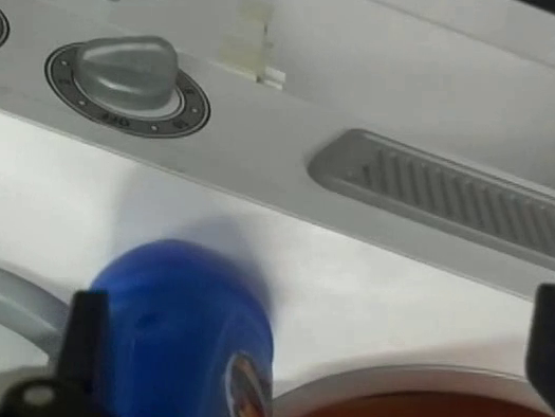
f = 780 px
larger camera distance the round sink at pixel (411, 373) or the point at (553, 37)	the point at (553, 37)
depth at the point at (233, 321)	215 mm
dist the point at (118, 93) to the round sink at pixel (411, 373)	135 mm
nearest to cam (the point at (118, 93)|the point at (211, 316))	the point at (211, 316)
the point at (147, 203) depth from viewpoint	236 mm
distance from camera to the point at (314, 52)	486 mm
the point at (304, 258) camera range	244 mm
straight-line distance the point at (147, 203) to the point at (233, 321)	48 mm
